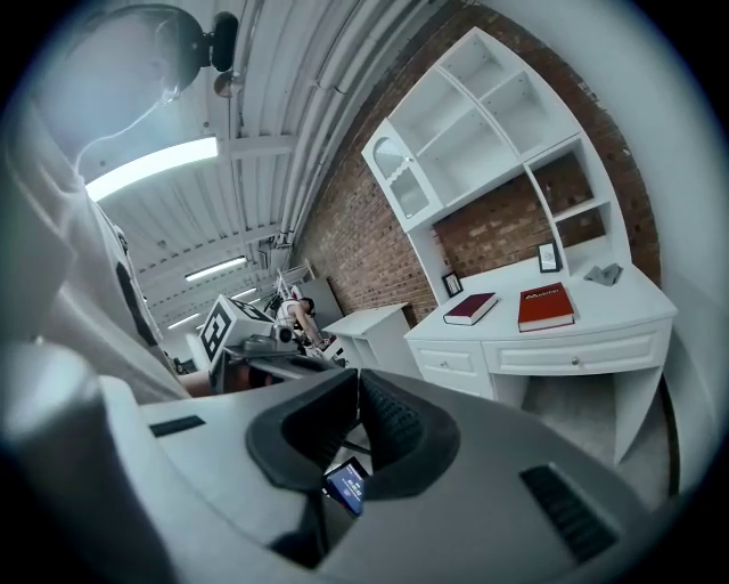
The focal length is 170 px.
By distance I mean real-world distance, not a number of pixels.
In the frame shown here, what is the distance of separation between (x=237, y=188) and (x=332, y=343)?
7.899ft

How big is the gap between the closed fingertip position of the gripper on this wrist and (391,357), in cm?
150.4

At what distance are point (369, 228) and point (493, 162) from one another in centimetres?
124.9

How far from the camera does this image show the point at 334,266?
2663 mm

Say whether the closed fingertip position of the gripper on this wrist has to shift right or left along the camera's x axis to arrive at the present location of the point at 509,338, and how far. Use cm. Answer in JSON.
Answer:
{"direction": "right", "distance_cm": 47.3}

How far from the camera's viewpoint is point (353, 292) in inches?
98.23

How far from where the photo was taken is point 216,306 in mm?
163

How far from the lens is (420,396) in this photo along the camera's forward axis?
0.069m

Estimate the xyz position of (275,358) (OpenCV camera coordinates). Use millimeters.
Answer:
(-88, 74, 158)

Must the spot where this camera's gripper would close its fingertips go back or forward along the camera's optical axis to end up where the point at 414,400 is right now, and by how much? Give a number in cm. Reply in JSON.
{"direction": "back", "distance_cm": 4.1}

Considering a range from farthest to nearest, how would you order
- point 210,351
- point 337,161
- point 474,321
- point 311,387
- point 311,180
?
1. point 311,180
2. point 337,161
3. point 474,321
4. point 210,351
5. point 311,387

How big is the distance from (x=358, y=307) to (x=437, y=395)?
248.5cm

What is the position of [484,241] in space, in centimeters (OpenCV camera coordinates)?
(78.0, -28.2, 93.3)

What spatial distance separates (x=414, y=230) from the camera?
3.423 feet

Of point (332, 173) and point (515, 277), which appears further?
point (332, 173)

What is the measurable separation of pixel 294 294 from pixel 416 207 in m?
2.517

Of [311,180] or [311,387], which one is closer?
[311,387]

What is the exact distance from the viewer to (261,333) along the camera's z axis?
6.79 inches

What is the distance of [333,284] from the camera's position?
2959mm

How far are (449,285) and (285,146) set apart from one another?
204.7 centimetres

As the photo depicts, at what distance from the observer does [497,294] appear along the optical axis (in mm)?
737

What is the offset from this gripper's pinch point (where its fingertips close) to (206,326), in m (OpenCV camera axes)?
(-0.171, -0.006, 0.051)

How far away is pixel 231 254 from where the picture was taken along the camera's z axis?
3.249m

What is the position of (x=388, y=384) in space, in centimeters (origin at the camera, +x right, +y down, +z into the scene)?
(1.5, 5.4, 8.5)

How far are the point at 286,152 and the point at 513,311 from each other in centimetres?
227.6

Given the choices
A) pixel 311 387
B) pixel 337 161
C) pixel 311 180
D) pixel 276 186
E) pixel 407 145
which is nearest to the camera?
pixel 311 387

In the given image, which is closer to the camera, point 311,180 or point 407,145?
point 407,145
